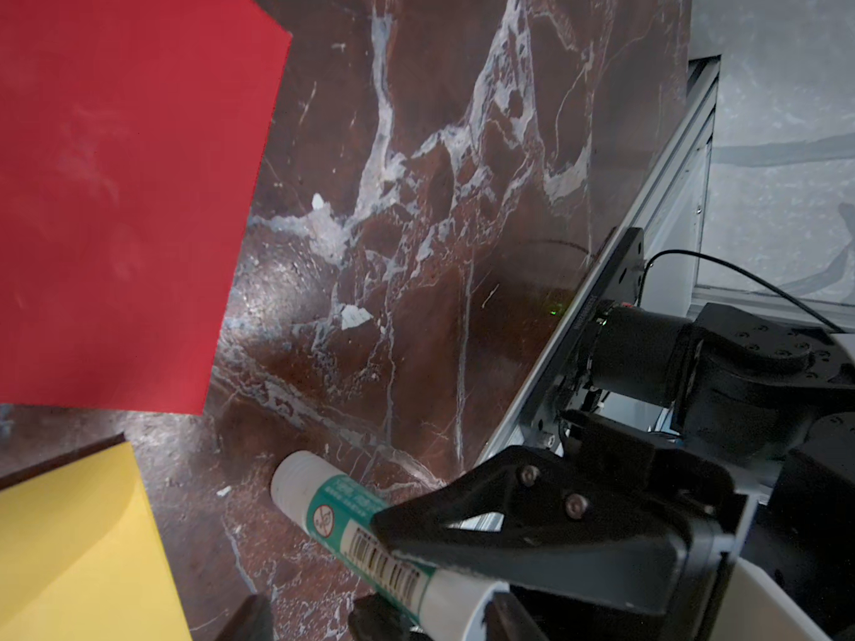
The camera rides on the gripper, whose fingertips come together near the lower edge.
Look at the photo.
[INFO] horizontal and vertical end effector correction for the red envelope at column 18, row 153 (millimetres; count right and up as positive): (-76, +87)
[INFO] fingers to the white cap at column 455, row 599 forward along the gripper's axis (millimetres): 11
[INFO] the white cap at column 455, row 599 left-right offset relative to the gripper (millimetres; positive means right): +20
